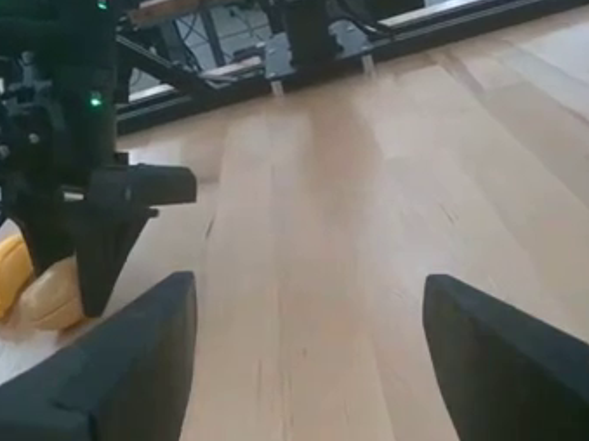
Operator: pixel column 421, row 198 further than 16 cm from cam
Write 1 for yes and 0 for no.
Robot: 1
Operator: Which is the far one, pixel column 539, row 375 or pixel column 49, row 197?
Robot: pixel column 49, row 197
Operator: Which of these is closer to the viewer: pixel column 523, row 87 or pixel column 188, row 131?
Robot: pixel column 523, row 87
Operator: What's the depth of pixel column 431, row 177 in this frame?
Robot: 40.9 cm
